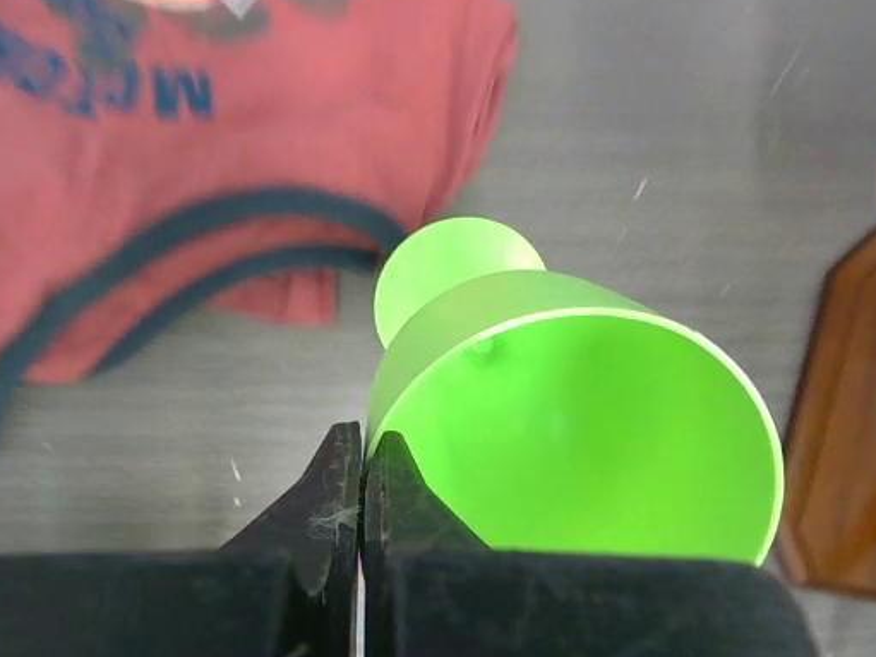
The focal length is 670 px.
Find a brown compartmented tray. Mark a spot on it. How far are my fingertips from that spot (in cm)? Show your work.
Where the fingertips would meet: pixel (360, 439), depth ≈ 14.9 cm
Brown compartmented tray: pixel (856, 407), depth ≈ 38.3 cm
Forward = object depth − fingertip depth = 38.3 − 14.9 = 23.4 cm
Right of the fingertips ≈ 28.2 cm
Down from the fingertips ≈ 0.9 cm
Straight-line distance = √(forward² + right² + down²) = √(23.4² + 28.2² + 0.9²) = 36.7 cm
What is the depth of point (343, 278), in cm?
36.6
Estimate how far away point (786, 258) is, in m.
0.384
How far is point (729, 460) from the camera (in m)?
0.138
